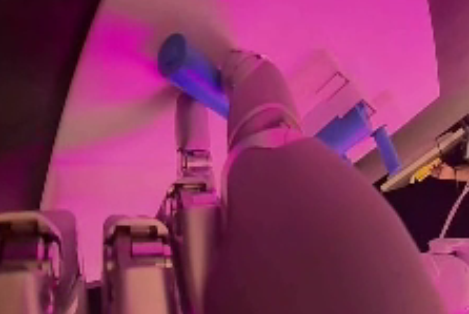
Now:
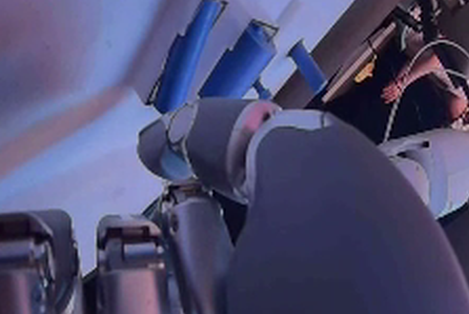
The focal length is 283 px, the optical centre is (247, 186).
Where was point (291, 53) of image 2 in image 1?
[374, 134]
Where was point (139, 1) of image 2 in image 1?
[291, 59]
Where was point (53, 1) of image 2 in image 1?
[243, 36]
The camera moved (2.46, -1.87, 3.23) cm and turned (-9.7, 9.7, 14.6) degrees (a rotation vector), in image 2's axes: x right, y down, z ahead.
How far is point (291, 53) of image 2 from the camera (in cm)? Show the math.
Same point in image 1: (374, 134)
Lens distortion: too large to triangulate
Depth by eye ≈ 25.1 cm
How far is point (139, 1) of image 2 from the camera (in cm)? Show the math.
Same point in image 1: (291, 59)
Lens distortion: too large to triangulate
Depth by eye ≈ 9.6 cm
